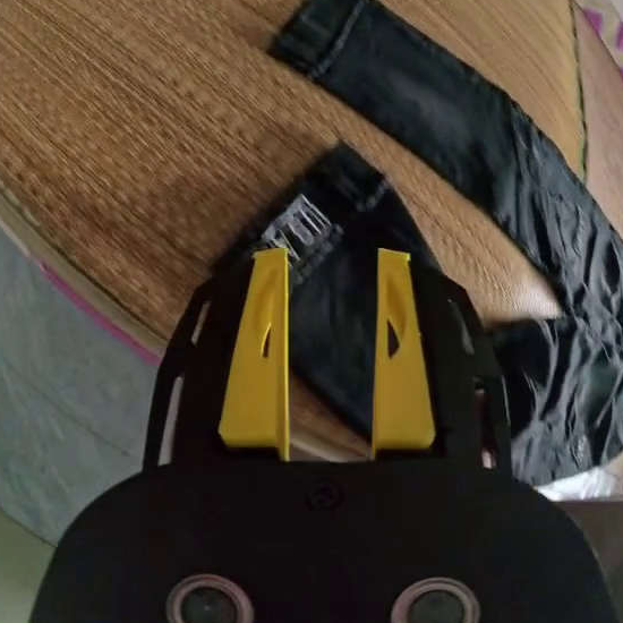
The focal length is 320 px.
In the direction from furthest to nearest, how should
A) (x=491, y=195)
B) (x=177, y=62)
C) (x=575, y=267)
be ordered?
(x=575, y=267), (x=491, y=195), (x=177, y=62)

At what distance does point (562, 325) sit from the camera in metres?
0.395

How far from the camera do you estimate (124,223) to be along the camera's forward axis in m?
0.200

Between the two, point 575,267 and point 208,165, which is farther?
point 575,267

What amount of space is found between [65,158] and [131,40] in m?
0.126

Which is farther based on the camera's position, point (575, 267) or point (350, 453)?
point (575, 267)

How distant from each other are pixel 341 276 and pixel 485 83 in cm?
38.0

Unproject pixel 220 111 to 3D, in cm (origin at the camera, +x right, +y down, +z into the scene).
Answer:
(-7.9, -16.1, 22.3)

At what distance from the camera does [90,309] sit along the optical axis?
8.56 inches

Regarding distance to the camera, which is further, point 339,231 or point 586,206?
point 586,206

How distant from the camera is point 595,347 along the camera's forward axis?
439 millimetres

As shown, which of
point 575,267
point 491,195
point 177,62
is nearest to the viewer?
point 177,62

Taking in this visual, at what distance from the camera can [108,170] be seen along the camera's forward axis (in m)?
0.192

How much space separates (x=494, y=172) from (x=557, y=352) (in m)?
0.283

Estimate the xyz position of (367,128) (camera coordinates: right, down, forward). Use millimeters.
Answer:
(54, -177, 275)

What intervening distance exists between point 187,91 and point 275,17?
13.6 cm

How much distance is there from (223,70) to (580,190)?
0.664 meters

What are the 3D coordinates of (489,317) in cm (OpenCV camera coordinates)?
(20.3, 1.3, 33.3)

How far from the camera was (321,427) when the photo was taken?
26.4 cm

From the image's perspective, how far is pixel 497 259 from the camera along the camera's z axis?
13.63 inches

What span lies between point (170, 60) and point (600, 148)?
1.017m

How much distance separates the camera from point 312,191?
250mm

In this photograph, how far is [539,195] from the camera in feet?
1.261
